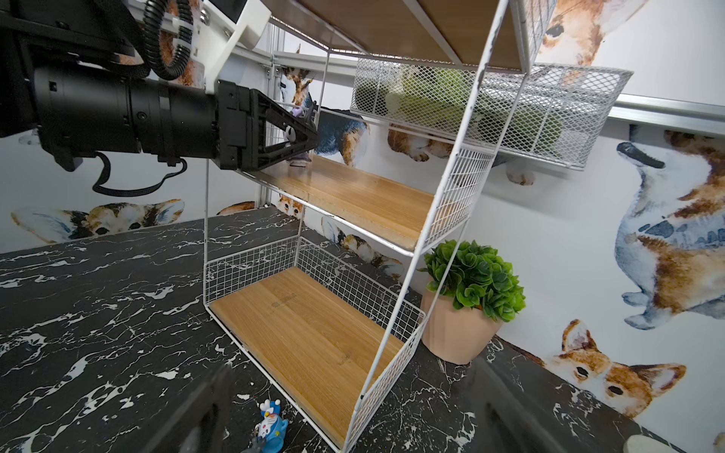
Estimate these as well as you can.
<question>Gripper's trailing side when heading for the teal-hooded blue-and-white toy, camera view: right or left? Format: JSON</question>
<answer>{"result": "right"}</answer>
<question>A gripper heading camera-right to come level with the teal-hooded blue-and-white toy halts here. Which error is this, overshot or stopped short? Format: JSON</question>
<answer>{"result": "overshot"}</answer>
